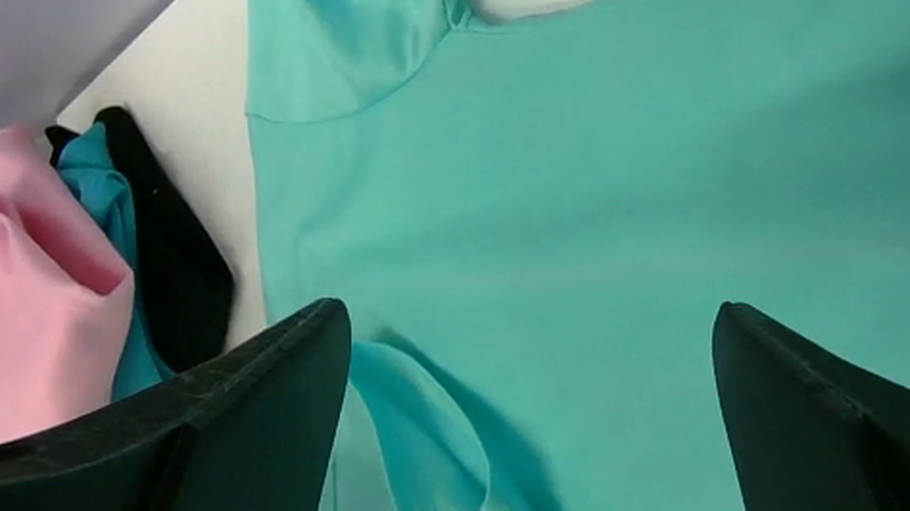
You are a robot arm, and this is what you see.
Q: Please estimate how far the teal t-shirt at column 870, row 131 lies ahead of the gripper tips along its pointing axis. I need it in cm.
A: 5.6 centimetres
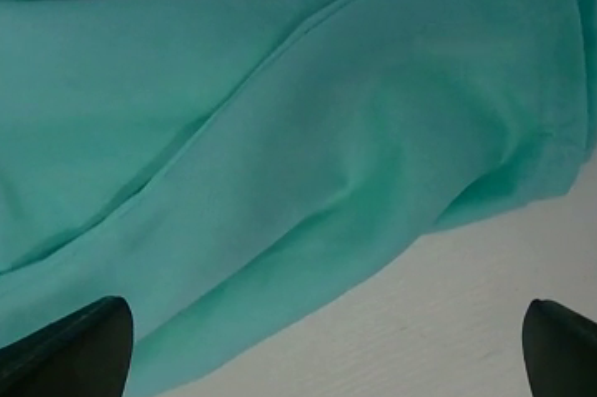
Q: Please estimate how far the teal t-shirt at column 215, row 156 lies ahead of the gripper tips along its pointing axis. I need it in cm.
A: 6.1 centimetres
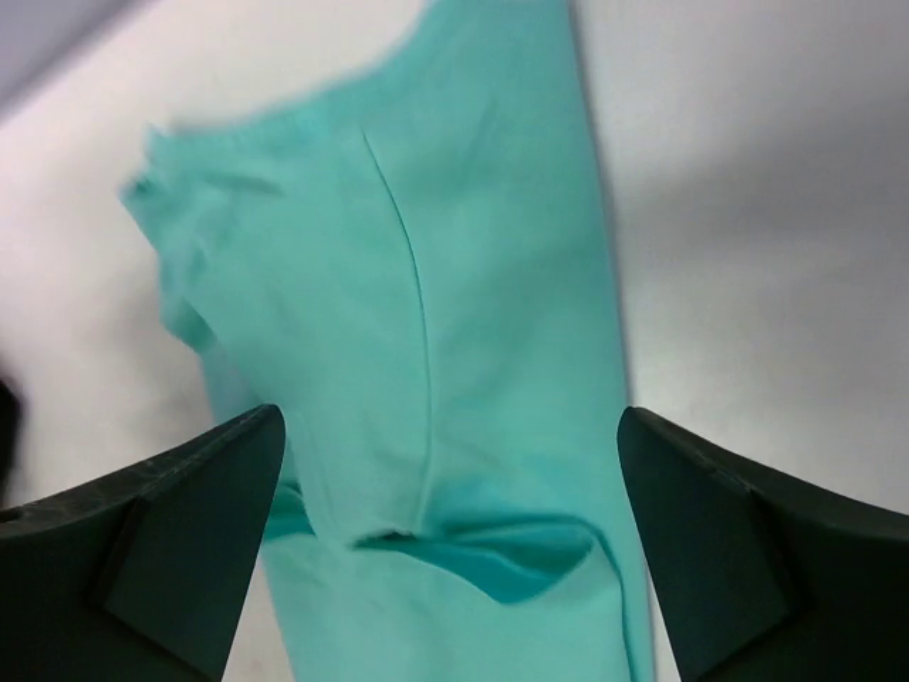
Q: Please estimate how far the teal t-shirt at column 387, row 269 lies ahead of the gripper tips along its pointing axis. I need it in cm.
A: 10.5 centimetres
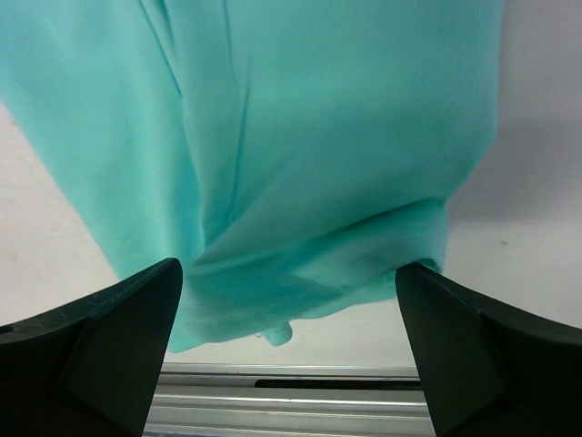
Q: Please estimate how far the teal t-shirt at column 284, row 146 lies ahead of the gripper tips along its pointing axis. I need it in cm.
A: 4.6 centimetres
